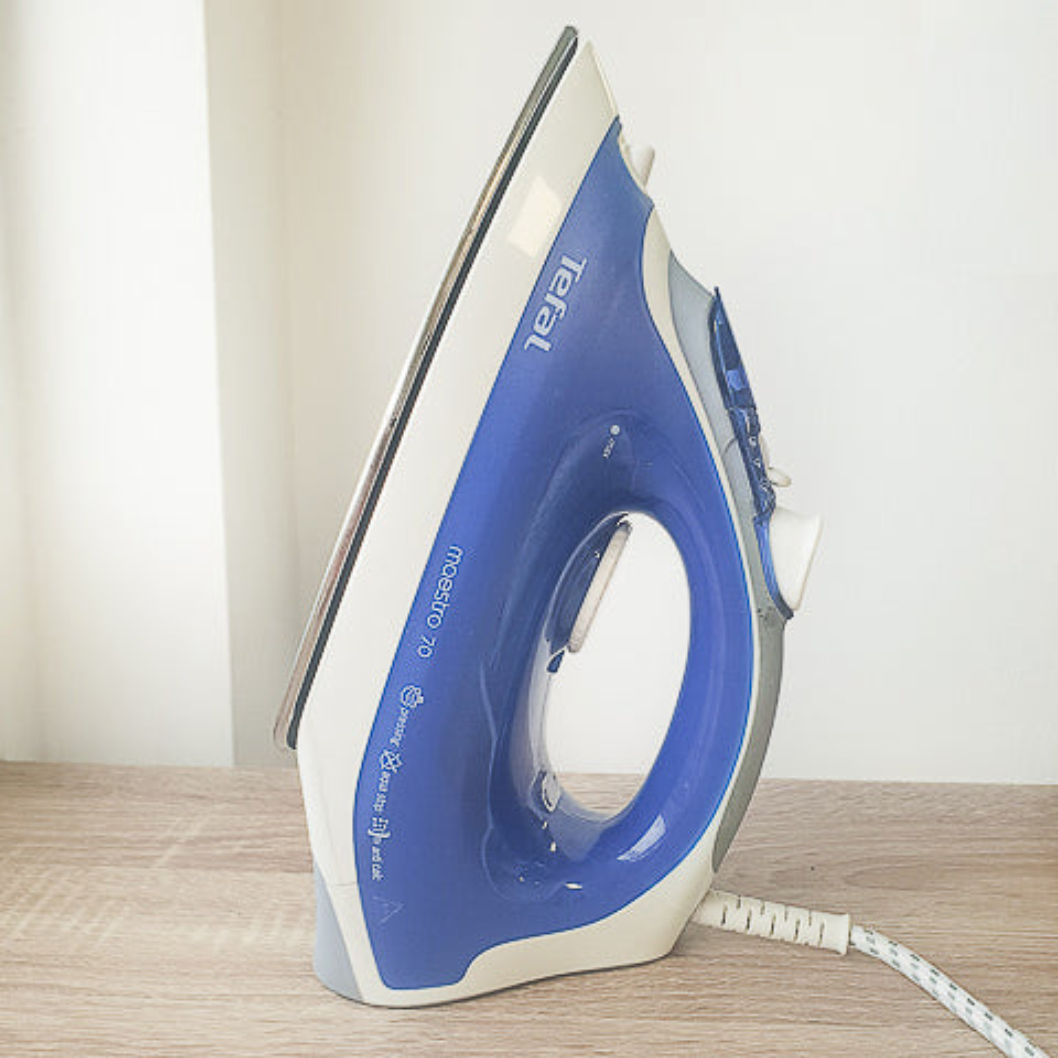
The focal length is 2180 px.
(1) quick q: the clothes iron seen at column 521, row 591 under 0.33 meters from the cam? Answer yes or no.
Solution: no
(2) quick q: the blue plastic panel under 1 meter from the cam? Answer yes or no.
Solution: yes
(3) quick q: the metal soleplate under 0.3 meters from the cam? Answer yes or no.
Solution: no
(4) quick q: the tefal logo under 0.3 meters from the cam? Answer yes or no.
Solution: no
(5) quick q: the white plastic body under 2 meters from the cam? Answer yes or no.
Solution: yes
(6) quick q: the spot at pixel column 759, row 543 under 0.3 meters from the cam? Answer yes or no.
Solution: no
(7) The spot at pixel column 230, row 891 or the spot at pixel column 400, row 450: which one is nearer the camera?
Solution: the spot at pixel column 400, row 450
